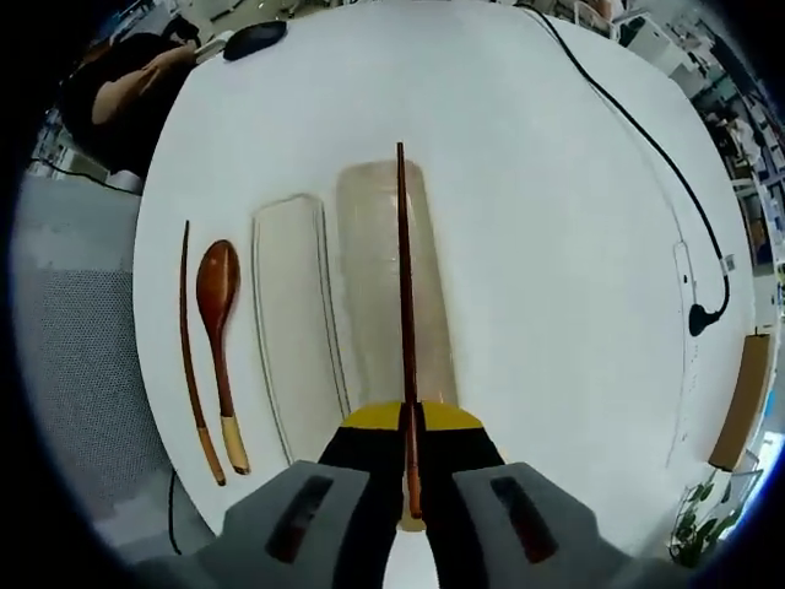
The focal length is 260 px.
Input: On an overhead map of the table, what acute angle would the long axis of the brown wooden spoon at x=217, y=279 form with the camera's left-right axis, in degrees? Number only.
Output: 86
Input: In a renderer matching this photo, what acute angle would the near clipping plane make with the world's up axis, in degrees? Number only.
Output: 85
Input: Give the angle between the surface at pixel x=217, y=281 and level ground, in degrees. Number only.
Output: 2
